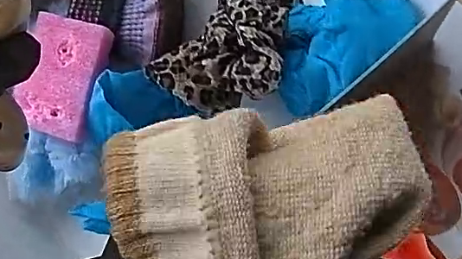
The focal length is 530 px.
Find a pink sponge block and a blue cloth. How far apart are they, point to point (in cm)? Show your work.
Pink sponge block: pixel (54, 99), depth ~ 30.0 cm
Blue cloth: pixel (333, 41), depth ~ 27.2 cm
Difference across the image ~ 15.9 cm
Depth difference = 30.0 - 27.2 = 2.8 cm
Total distance = sqrt(difference across the image**2 + depth difference**2) = sqrt(15.9**2 + 2.8**2) = 16.1 cm
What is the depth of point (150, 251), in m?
0.09
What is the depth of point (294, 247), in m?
0.09
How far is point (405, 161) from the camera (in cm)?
9.5
